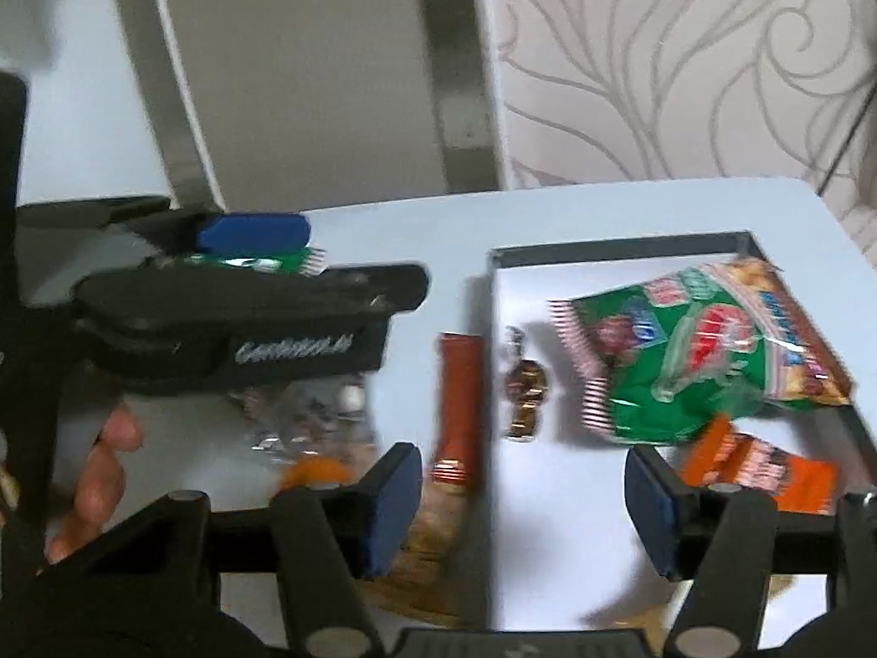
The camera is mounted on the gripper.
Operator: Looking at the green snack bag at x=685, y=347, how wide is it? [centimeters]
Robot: ~7.2cm
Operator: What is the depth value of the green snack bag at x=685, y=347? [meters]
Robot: ~0.276m
